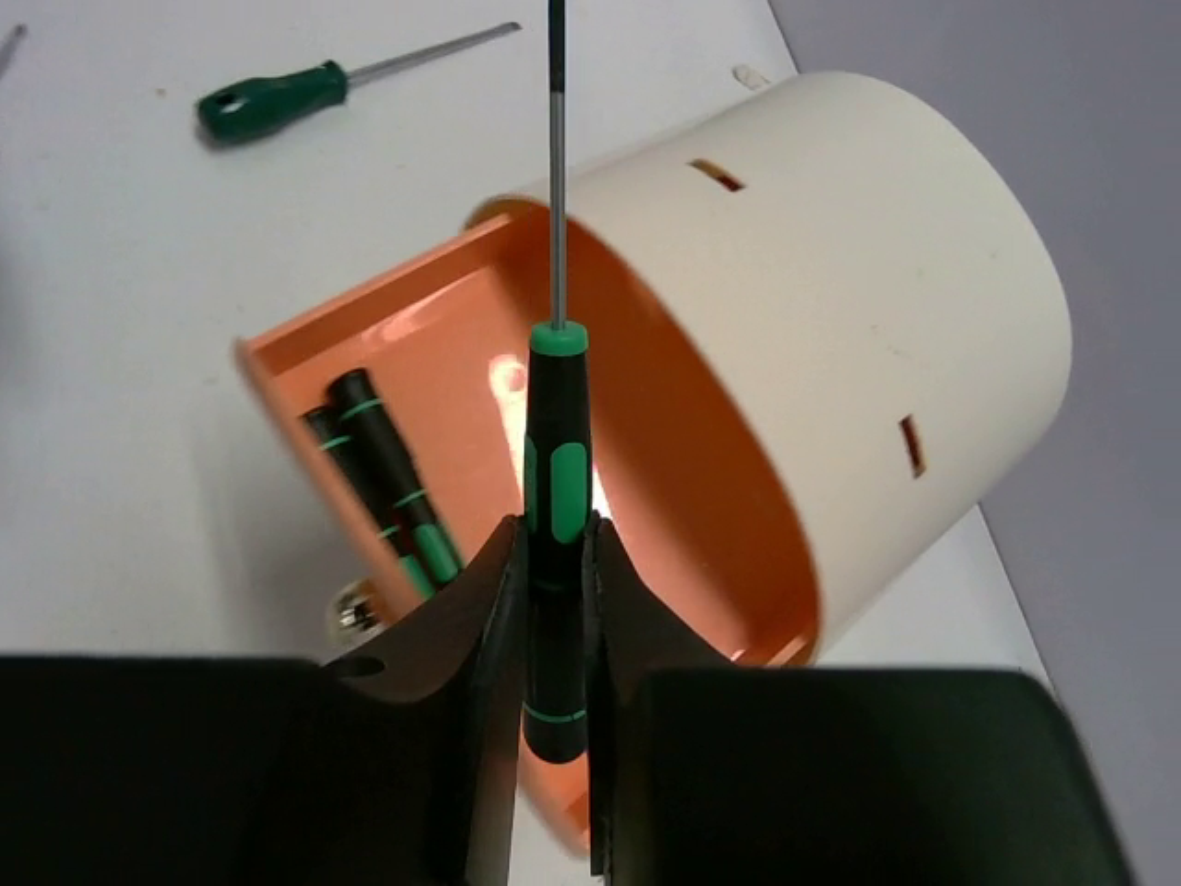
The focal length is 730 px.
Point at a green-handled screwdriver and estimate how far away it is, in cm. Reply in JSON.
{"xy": [560, 397], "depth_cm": 13.0}
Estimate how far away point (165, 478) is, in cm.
39.8
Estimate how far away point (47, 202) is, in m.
0.422
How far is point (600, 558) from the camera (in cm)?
11.9
